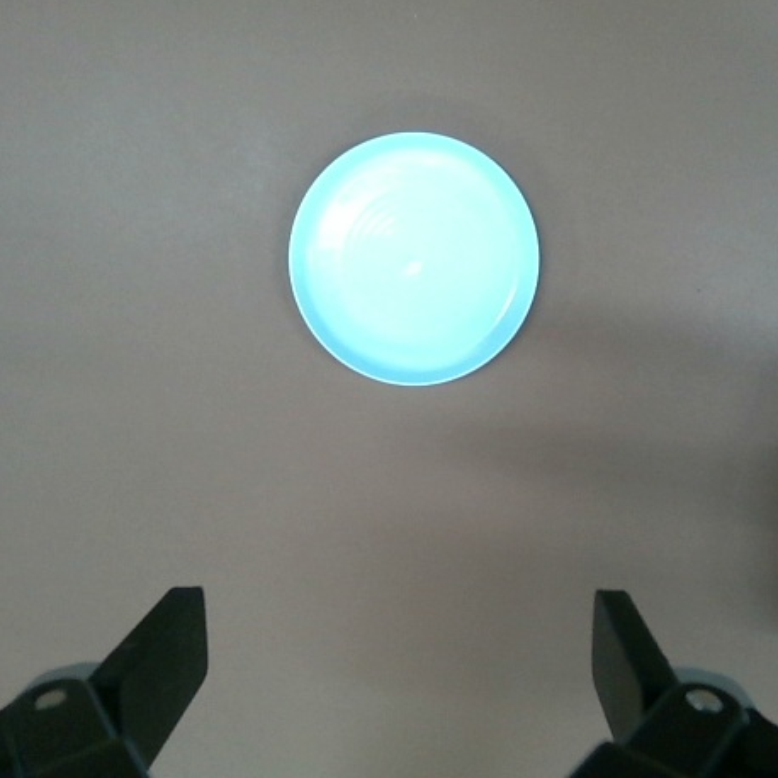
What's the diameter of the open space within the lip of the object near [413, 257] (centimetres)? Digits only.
17.3

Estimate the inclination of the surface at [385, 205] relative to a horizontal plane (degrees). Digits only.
1

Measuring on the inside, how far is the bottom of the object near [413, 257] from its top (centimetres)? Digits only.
1.0

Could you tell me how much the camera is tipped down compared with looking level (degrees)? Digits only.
78

